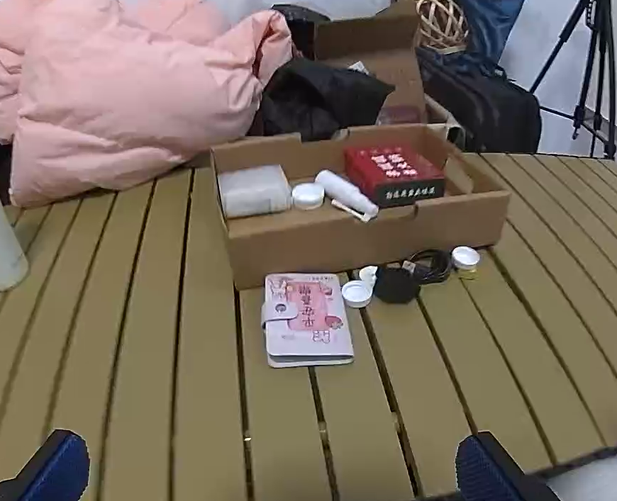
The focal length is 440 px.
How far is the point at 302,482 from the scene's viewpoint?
0.893 feet

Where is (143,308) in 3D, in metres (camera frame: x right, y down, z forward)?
(-0.164, 0.056, 0.411)

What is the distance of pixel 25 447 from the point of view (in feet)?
0.918

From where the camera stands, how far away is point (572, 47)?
1137 mm

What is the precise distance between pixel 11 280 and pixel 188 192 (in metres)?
0.268

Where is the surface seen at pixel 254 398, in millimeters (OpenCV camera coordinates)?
(-42, 117, 329)

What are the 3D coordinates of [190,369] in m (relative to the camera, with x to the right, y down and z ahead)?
(-0.100, 0.100, 0.352)

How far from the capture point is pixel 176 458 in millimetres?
285

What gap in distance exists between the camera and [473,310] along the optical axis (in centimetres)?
40.4

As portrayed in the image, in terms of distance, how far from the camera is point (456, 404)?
0.321m

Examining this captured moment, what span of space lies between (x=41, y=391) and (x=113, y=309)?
0.116 meters

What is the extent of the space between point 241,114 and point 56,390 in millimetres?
456

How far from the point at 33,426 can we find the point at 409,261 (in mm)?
398

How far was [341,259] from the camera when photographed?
17.15 inches

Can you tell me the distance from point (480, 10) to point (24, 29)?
0.965 metres

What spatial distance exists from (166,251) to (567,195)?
585mm

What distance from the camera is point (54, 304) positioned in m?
0.419

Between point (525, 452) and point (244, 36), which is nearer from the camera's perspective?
point (525, 452)

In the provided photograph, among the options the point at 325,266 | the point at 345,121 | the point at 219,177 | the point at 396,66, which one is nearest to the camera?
the point at 325,266

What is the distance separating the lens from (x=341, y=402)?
1.072 ft

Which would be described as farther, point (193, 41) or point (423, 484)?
point (193, 41)

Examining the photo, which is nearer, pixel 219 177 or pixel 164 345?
pixel 164 345

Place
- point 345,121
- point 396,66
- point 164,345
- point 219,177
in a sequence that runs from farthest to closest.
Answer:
1. point 396,66
2. point 345,121
3. point 219,177
4. point 164,345
